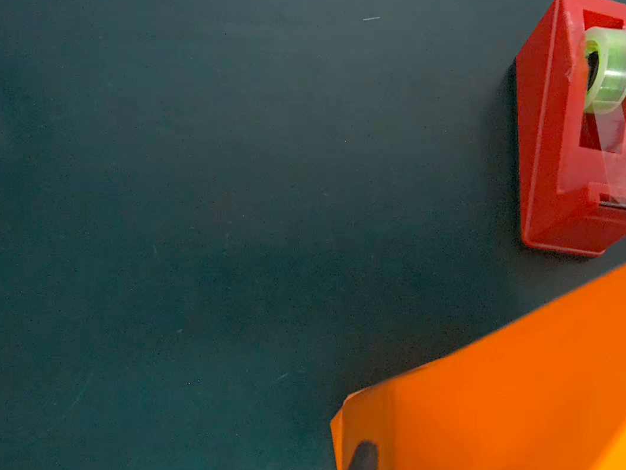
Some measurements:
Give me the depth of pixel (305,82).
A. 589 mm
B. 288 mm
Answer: B
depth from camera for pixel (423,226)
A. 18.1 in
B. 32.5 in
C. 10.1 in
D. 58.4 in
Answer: C
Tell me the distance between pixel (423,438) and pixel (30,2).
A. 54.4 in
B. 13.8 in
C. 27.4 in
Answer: B
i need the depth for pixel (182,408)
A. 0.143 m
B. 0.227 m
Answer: B
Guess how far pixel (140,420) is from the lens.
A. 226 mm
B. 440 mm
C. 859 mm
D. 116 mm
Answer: A
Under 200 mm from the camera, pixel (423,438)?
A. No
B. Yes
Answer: B
